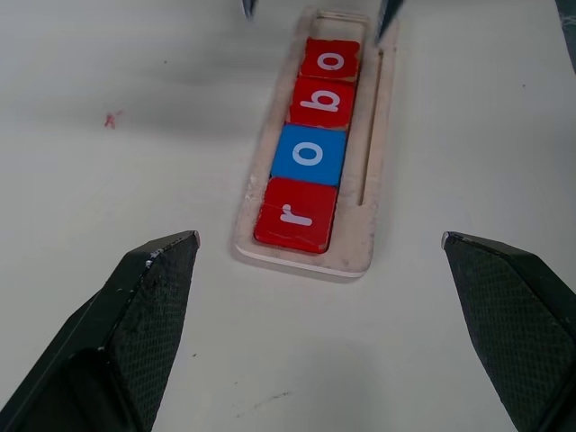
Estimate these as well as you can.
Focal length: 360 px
- Please tell me the depth of the wooden tray as seen from the camera. (Use None if it's out of view.)
- Approximately 16.0cm
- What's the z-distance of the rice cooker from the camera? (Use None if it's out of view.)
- None
- Depth reading at the spot at pixel [183, 164]?
- Approximately 17.0cm
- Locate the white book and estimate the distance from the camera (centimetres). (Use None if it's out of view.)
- None
